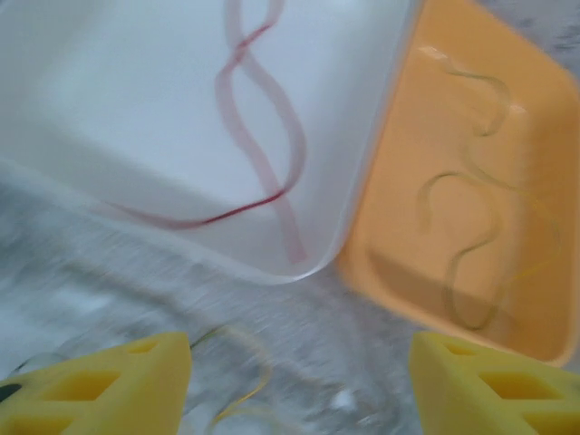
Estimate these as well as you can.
(1) Which side of the image, left or right, is nearer to the clipped orange tray at 393,262?
Solution: Right.
(2) After mirroring the image left-to-right, is the clipped orange tray at 393,262 on the right or left side?
Solution: Left.
